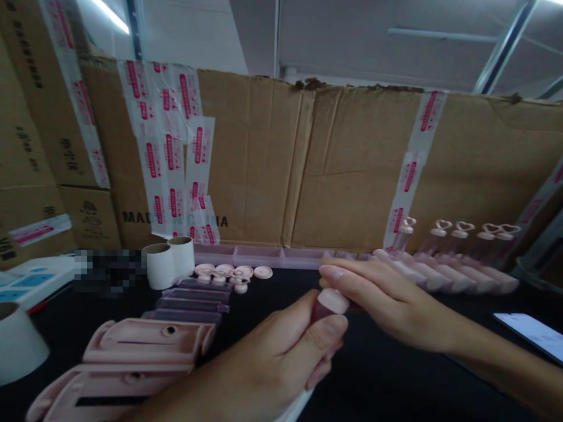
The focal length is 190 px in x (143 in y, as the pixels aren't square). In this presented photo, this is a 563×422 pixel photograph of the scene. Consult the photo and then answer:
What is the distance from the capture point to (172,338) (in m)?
0.24

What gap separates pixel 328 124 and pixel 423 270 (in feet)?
1.48

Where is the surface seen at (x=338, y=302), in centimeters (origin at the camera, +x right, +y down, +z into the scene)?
(4.4, 9.4, 14.7)

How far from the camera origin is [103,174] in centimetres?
36.6

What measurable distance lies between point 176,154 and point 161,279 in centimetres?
30.8

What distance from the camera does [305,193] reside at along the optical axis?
1.389 feet

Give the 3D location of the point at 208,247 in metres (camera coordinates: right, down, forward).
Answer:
(-0.178, 0.118, 0.459)

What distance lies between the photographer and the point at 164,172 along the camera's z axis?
0.38 m

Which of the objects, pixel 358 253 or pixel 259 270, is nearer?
pixel 259 270

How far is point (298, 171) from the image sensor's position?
0.40m

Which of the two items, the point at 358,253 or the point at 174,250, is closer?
the point at 174,250

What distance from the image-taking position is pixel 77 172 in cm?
36.3

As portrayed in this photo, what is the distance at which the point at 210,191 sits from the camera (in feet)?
1.32

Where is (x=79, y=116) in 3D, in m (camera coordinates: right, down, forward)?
(-0.351, -0.217, 0.326)

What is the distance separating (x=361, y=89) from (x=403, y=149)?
16.5 cm

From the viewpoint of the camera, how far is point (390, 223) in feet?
1.54

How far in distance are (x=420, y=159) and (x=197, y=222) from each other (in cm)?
51.6

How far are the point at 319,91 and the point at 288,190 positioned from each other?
9.40 inches

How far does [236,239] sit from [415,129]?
48.1 cm

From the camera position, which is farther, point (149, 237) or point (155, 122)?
point (149, 237)

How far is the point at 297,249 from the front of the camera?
0.48 m
